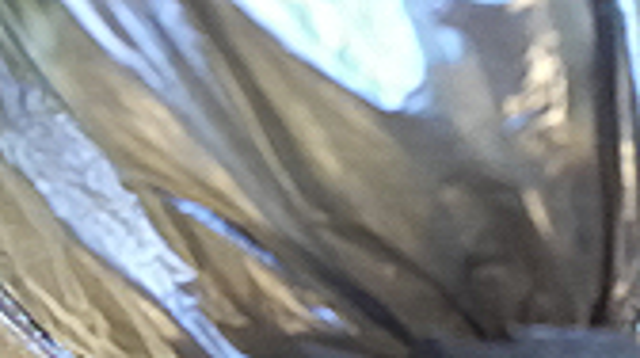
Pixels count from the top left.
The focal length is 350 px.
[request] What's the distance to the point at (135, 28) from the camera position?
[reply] 208 mm
